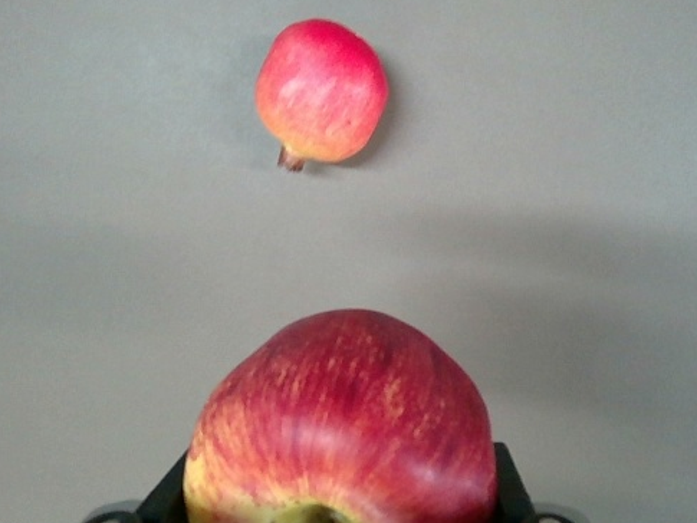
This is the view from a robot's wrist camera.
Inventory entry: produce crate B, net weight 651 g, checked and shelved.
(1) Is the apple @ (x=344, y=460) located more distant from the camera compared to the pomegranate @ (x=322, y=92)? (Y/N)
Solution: N
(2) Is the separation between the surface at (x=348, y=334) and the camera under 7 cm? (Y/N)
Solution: N
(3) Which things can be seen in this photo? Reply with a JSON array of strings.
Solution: ["pomegranate", "apple", "black gripper"]
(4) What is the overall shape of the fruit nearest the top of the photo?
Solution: Roughly round
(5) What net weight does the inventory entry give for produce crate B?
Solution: The entry gives a net weight of 651 g.
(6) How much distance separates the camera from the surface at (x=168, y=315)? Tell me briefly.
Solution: Its depth is about 41.4 cm.
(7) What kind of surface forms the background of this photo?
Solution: A plain grey surface
